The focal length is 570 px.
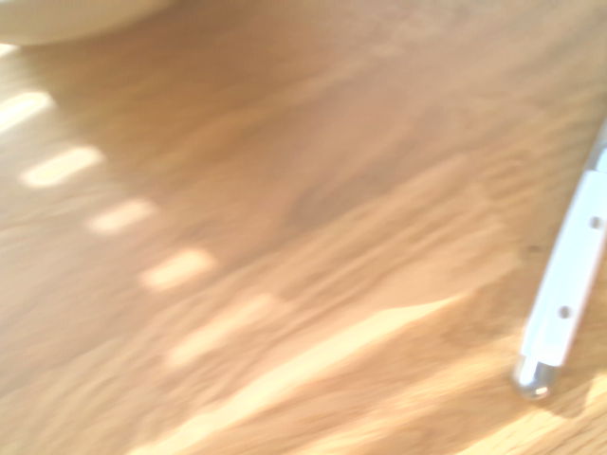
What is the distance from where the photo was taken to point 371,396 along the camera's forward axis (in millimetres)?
212

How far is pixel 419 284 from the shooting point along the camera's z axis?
0.218 m

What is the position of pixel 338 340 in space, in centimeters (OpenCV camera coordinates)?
(1.2, 4.4, 21.5)

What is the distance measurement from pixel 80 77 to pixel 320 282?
120mm

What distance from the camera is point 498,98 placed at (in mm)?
228

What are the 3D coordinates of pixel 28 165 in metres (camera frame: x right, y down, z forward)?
(-0.103, -0.021, 0.217)

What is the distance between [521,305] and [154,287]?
0.451ft

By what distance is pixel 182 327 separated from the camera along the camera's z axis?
0.213 metres

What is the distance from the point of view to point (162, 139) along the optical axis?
0.220 meters

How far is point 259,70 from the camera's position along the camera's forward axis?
8.83 inches

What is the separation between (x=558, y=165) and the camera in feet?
0.736

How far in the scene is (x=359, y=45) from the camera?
0.743ft

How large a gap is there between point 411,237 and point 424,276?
0.051 ft

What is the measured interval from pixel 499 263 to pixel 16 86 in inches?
7.69

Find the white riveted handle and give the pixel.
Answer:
(568, 295)
